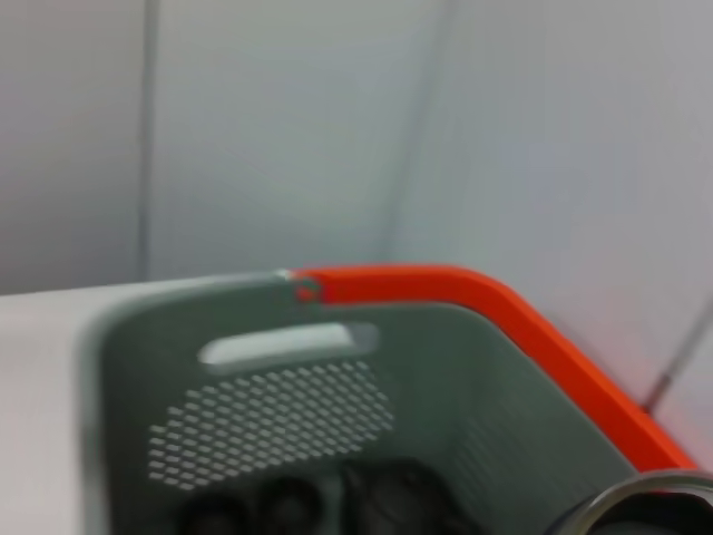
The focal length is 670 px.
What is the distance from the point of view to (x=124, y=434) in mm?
381

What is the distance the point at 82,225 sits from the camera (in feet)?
2.284

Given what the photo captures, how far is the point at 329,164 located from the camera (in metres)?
0.740

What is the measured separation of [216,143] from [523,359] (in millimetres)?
402

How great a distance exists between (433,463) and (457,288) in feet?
0.476

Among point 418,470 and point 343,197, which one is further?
point 343,197

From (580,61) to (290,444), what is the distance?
36.4 cm

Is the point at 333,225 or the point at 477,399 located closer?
the point at 477,399

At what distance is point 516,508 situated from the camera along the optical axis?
17.99 inches

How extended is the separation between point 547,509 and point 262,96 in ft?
1.506

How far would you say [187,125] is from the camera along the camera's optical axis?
66.7cm

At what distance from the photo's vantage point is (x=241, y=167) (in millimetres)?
712

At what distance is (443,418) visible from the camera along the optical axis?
0.485 m

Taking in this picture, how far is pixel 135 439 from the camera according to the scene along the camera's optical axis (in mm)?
391

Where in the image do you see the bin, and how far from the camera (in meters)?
(335, 390), 0.447 meters

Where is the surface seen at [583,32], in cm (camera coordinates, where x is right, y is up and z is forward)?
(17.1, 18.5, 52.9)

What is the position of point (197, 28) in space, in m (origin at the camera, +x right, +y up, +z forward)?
(-0.149, 0.220, 0.615)

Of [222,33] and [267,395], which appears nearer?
[267,395]
